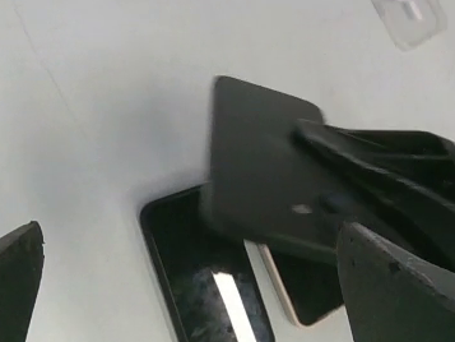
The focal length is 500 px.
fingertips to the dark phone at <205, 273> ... 0.25 metres
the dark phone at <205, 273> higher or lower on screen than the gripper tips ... lower
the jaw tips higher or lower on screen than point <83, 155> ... lower
